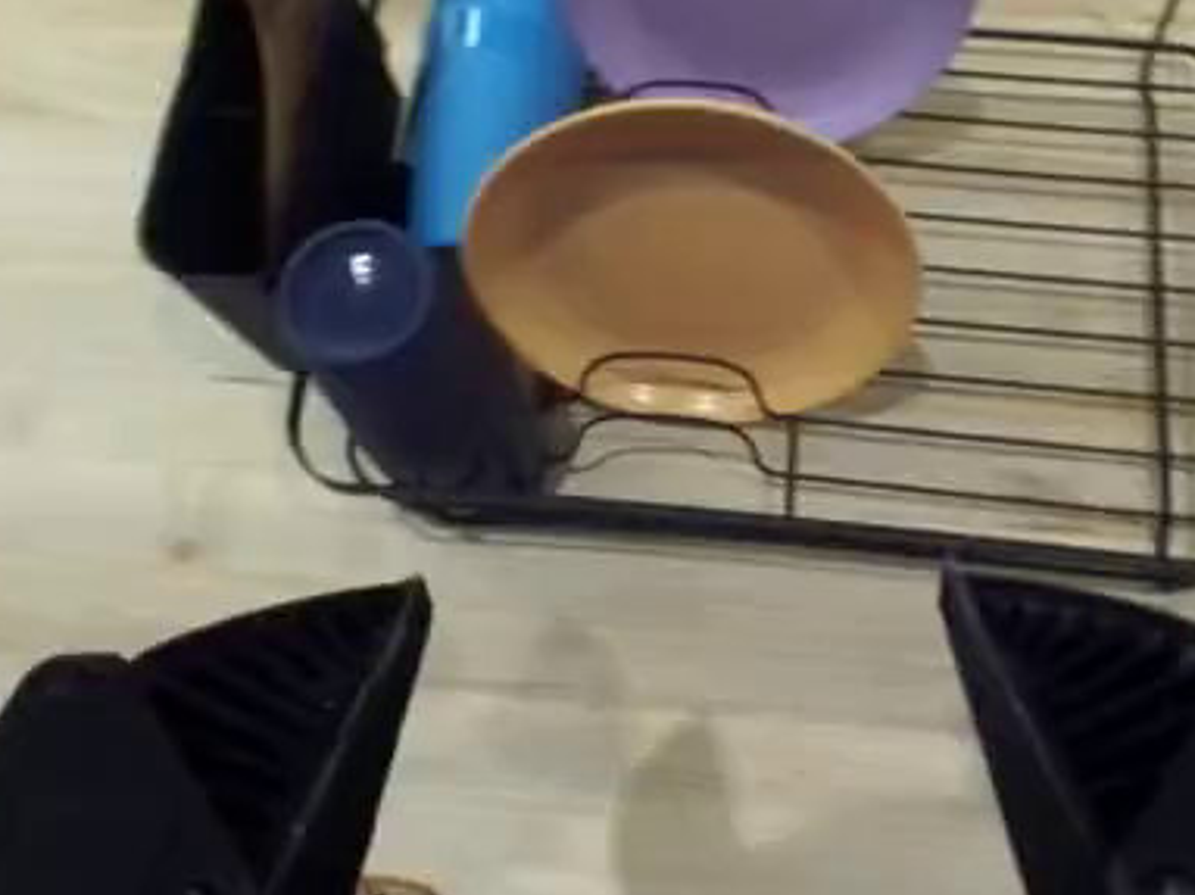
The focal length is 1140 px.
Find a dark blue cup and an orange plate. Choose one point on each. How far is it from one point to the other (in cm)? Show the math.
Dark blue cup: pixel (391, 341), depth ≈ 36.1 cm
Orange plate: pixel (687, 260), depth ≈ 45.1 cm
Gap in the image plane ≈ 10.5 cm
Depth gap = 45.1 − 36.1 = 9.0 cm
Straight-line distance = √(gap in the image plane² + depth gap²) = √(10.5² + 9.0²) = 13.8 cm
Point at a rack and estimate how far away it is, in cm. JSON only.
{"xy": [1124, 416], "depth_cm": 52.0}
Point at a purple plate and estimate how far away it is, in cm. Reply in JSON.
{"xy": [784, 10], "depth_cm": 49.5}
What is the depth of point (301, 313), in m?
0.367
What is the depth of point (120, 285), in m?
0.555
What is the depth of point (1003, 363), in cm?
53.0
